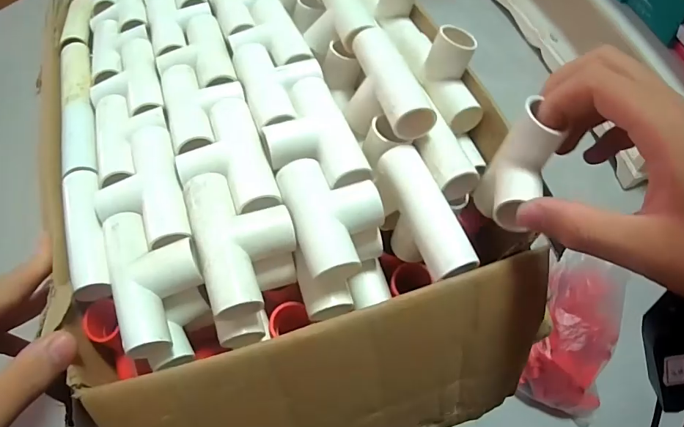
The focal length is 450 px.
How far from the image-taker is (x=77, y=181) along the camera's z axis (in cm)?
22.1

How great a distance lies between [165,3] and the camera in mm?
299

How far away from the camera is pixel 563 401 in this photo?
789 millimetres

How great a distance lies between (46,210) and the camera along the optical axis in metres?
0.220

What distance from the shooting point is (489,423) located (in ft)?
2.563

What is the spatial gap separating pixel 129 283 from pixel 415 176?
0.478 ft

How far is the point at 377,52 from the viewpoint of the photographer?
238 mm

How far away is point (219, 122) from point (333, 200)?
8.3cm

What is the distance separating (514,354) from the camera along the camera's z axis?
0.230 meters

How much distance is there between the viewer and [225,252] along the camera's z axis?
0.648 feet

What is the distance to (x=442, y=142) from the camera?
0.760 ft

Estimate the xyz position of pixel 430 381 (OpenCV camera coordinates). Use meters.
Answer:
(0.047, 0.087, 0.221)

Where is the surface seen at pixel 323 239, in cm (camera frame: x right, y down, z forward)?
(-0.8, 1.2, 20.5)

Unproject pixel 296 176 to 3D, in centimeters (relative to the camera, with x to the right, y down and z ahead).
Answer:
(-2.2, -1.8, 22.0)
